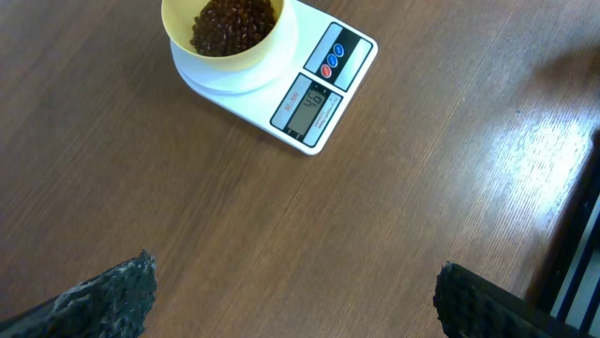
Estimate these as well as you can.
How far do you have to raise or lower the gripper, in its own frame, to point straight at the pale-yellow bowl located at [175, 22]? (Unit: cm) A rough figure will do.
7 centimetres up.

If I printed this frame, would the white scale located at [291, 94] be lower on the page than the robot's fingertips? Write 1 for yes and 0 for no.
0.

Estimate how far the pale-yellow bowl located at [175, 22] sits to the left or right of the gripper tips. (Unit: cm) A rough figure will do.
12 centimetres left.

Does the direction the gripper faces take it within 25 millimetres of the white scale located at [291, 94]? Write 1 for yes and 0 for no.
1

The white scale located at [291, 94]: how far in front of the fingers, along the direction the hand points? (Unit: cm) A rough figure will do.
Around 26 centimetres.

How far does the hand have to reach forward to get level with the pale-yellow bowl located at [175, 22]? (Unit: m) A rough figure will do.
Around 0.26 metres.

